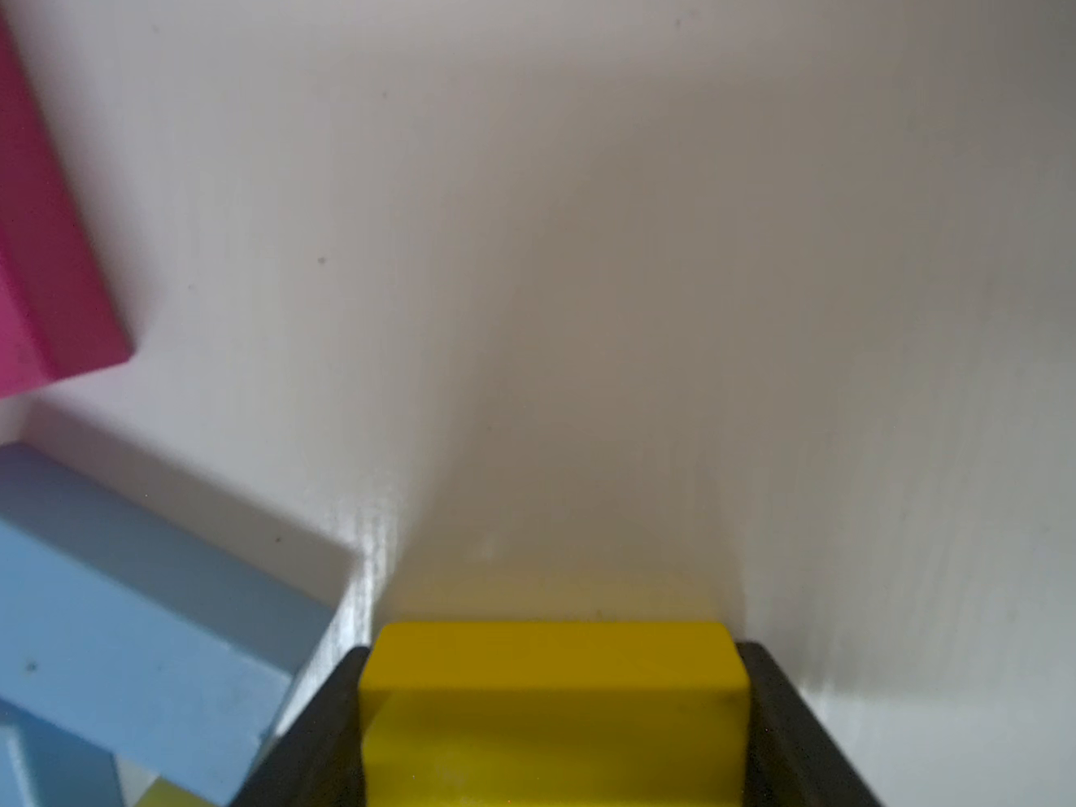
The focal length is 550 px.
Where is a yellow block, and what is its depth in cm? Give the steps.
Pixel: (546, 736)
Opposite edges: (363, 738), (747, 738)
Span in pixels = 747 - 363 = 384 px
Actual span ≈ 5.8 cm
Distance from the camera = focal length × actual span / span in pixels = 550 × 5.8 / 384 = 8.3 cm
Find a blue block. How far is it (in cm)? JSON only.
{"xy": [58, 597], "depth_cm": 8.4}
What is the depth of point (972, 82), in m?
0.081
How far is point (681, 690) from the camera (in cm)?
8.2
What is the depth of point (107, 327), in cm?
8.3
